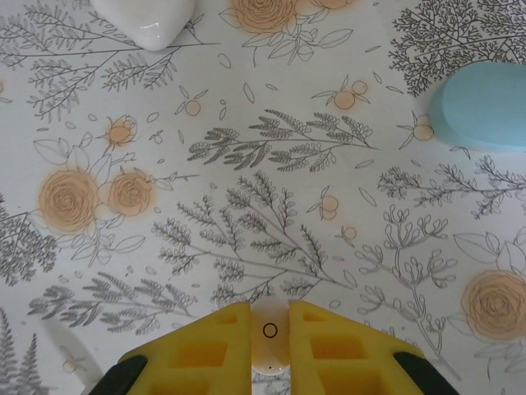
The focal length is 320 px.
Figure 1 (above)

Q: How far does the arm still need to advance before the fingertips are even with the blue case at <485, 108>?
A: About 0.086 m along the axis.
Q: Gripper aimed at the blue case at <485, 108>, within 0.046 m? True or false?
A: false
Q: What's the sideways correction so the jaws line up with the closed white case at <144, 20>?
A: Roughly 0.068 m left.
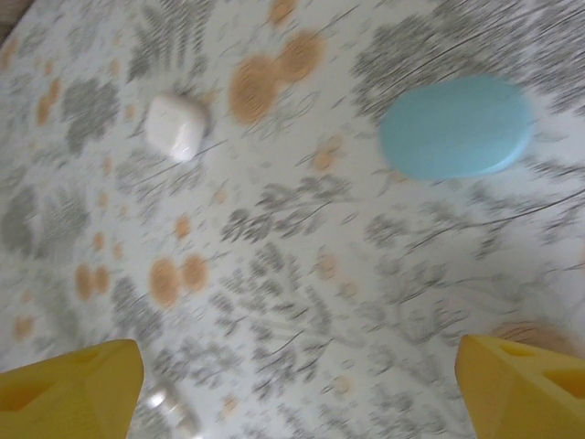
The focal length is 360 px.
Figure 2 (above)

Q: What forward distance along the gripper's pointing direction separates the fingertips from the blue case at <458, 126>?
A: Around 0.075 m to go.
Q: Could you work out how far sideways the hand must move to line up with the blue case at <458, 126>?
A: Best guess: 0.065 m right.
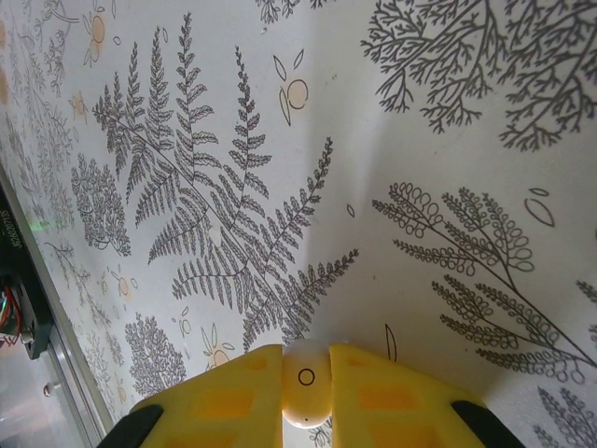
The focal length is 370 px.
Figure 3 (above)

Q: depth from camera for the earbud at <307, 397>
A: 0.088 m.
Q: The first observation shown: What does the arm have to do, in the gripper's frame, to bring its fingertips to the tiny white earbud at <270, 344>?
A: About 0.000 m right, 0.005 m down and 0.004 m back.
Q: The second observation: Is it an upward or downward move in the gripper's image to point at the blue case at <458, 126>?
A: The gripper should go up.
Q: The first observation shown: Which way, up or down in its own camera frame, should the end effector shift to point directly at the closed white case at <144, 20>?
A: In the picture, up.
